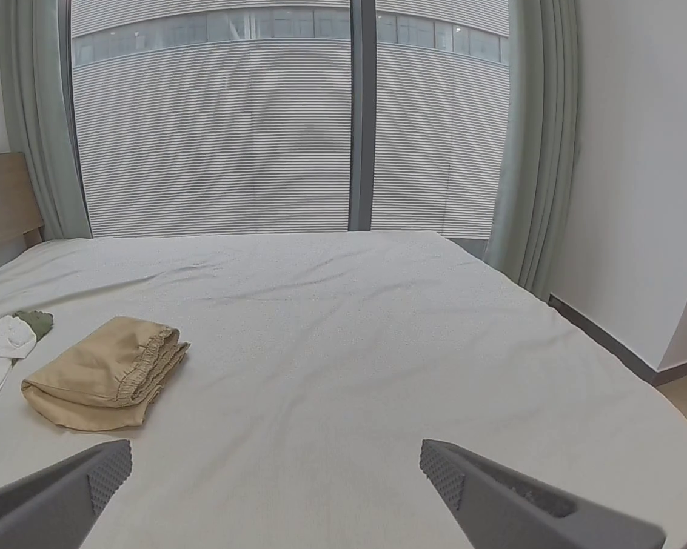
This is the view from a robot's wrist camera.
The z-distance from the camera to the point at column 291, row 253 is 42.7 inches.
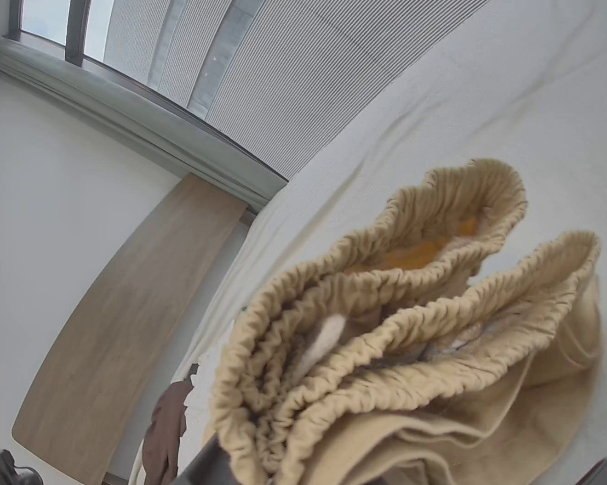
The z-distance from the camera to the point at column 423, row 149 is 12.1 inches.
